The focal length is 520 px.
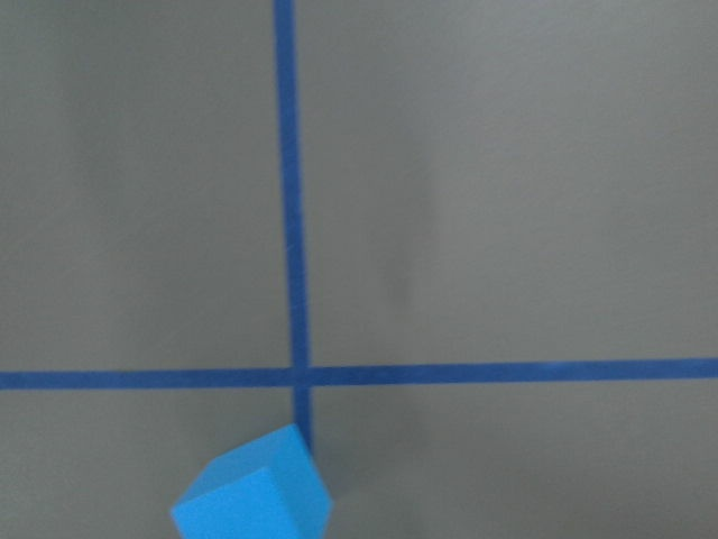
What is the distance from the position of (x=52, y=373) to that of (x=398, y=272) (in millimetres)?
216

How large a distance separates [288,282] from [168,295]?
2.81 inches

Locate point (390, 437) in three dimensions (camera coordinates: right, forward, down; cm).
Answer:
(1.8, 29.7, 9.7)

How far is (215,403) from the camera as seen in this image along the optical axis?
0.303 meters

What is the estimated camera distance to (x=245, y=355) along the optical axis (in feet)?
0.984

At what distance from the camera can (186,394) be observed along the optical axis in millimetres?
304

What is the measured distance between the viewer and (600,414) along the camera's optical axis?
0.288 metres

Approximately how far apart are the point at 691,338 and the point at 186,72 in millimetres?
316

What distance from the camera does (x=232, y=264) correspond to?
297 mm

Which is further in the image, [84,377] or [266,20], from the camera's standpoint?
[84,377]

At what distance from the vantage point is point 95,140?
11.70 inches

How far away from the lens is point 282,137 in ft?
0.947

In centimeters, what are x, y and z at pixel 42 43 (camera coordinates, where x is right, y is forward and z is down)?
(-18.1, 29.5, -12.8)

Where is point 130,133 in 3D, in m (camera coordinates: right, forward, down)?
(-0.130, 0.295, -0.077)

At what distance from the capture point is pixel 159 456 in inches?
12.13

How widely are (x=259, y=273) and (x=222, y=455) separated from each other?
11.0 centimetres

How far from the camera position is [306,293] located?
0.294 m

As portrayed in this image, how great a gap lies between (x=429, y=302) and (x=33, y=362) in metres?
0.239

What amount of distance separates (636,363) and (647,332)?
18mm

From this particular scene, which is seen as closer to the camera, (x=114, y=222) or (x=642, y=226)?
(x=642, y=226)
